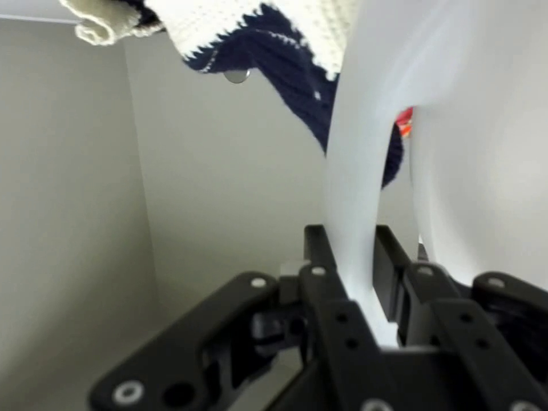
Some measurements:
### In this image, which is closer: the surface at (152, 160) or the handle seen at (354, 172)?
the handle seen at (354, 172)

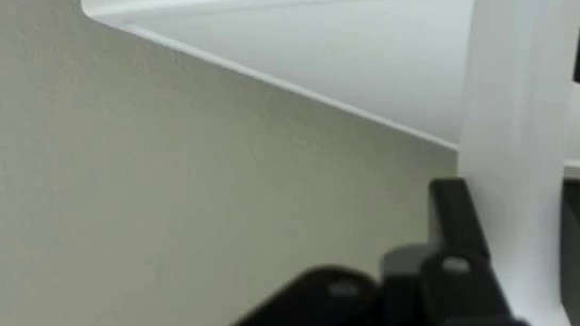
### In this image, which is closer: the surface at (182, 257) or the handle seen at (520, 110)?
the handle seen at (520, 110)

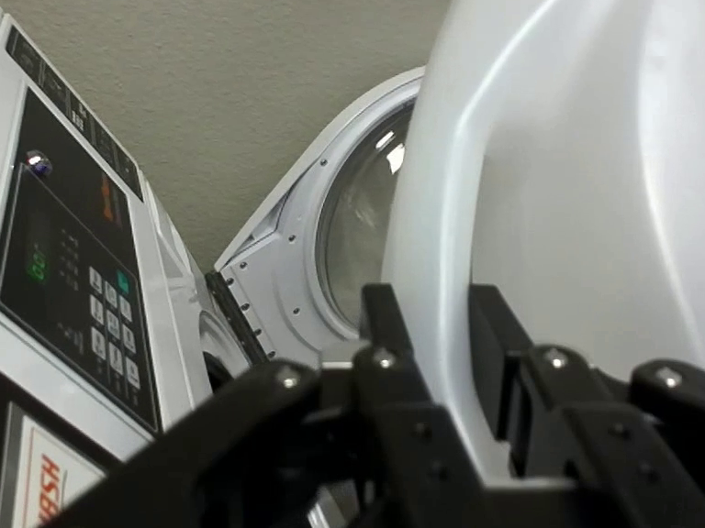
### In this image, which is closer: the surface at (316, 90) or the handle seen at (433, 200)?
the handle seen at (433, 200)

